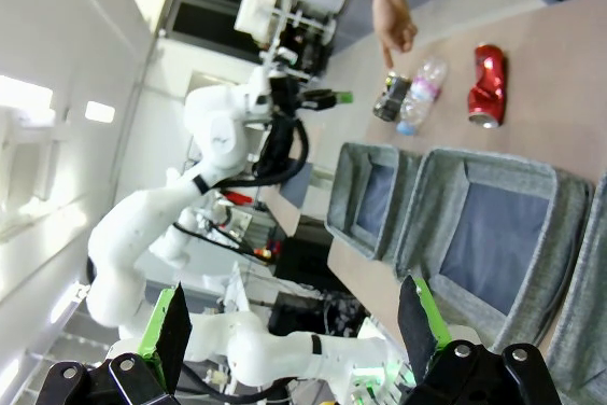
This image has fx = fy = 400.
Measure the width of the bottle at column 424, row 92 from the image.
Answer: 2.1 inches
